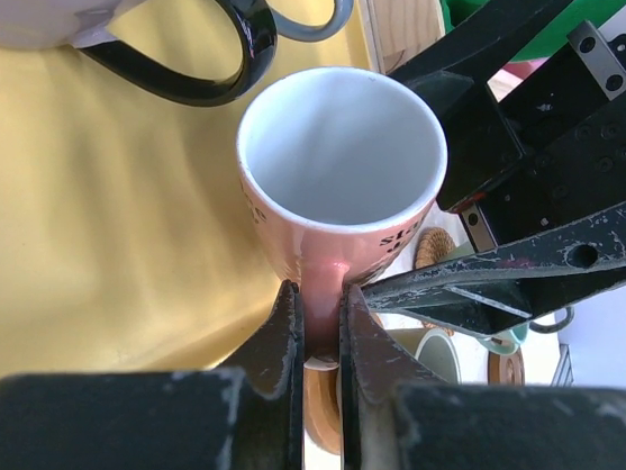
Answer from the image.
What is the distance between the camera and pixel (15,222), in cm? About 13.6 cm from the camera.
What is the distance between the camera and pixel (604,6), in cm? About 29.7 cm from the camera.
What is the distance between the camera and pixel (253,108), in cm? About 14.4 cm from the camera.
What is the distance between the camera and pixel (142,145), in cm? About 17.3 cm from the camera.
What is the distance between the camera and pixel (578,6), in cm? About 30.3 cm from the camera.
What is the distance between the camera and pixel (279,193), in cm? About 17.4 cm from the camera.
